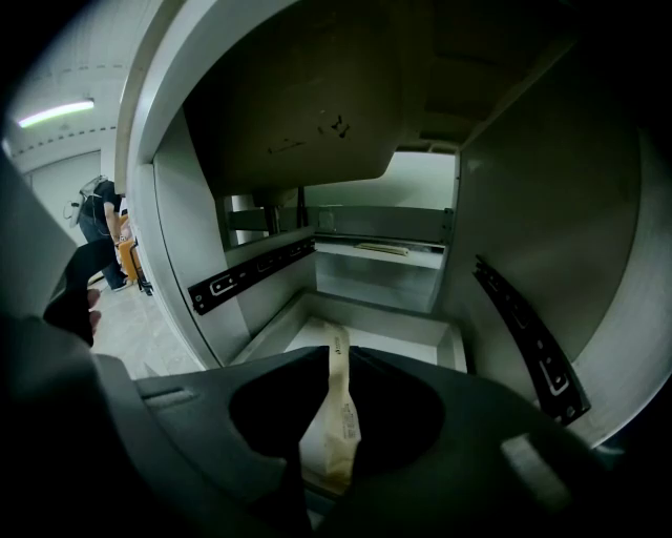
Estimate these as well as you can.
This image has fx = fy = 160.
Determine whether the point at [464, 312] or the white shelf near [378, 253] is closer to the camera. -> That's the point at [464, 312].
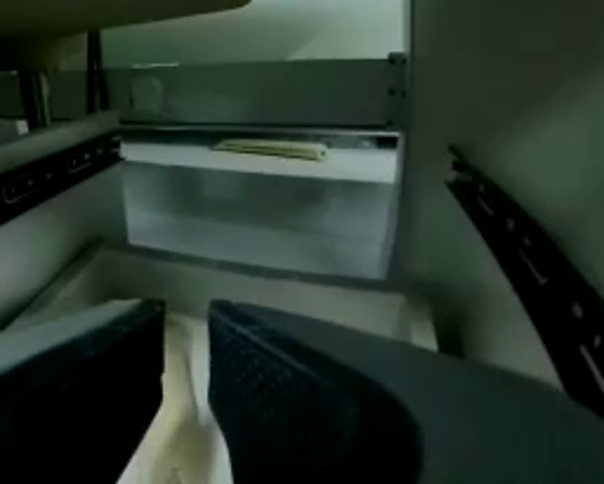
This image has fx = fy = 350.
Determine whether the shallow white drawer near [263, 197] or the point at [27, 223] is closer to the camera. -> That's the point at [27, 223].
